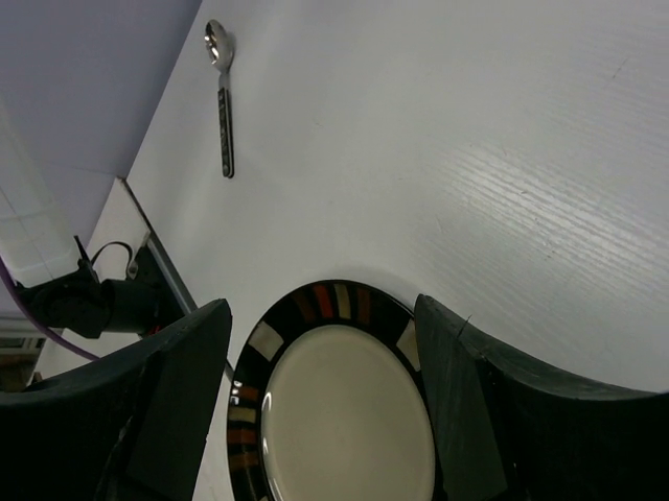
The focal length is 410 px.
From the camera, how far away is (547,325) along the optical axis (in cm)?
22.0

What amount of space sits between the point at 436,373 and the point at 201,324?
6.9cm

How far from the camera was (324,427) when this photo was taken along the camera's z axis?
302 mm

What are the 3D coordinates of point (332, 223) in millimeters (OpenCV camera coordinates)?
(-3, -24, 338)

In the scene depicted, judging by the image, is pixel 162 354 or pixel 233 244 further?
pixel 233 244

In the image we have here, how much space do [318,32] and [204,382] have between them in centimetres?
37.1

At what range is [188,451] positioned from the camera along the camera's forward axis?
0.107 meters

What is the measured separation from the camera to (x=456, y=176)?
0.270 metres

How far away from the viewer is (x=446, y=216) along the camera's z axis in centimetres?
27.1

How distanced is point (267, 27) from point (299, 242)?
263mm

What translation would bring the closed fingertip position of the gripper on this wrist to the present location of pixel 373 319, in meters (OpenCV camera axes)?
(0.030, 0.025, 0.128)

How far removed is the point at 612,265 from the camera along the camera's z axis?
0.671ft

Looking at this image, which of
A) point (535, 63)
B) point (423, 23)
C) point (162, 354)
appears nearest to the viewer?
point (162, 354)

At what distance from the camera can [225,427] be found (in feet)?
1.262

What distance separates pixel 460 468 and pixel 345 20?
377 mm

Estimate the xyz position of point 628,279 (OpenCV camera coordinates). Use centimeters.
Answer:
(14.2, 1.2, 19.9)

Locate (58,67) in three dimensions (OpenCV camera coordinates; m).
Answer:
(-0.384, -0.257, 0.563)

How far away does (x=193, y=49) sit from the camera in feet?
1.887

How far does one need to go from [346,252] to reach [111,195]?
0.541 metres

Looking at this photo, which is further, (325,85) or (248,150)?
(248,150)

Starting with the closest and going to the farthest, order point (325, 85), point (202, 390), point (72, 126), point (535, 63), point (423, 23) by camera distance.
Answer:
point (202, 390) → point (535, 63) → point (423, 23) → point (325, 85) → point (72, 126)

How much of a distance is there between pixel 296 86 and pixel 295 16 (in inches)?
3.34

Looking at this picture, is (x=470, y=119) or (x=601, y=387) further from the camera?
(x=470, y=119)

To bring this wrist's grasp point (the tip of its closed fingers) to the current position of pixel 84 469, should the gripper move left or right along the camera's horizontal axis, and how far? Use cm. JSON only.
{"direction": "left", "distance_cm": 3.4}

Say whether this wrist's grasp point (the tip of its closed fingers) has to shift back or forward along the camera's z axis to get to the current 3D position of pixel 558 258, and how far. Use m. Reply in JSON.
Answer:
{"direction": "forward", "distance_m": 0.072}

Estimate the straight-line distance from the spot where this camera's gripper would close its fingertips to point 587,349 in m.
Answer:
0.146

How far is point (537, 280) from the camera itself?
8.94 inches
